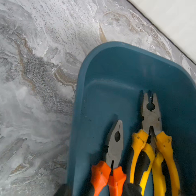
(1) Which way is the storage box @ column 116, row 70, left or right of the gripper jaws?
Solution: Right.
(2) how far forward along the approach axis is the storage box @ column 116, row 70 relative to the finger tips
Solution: About 129 millimeters.
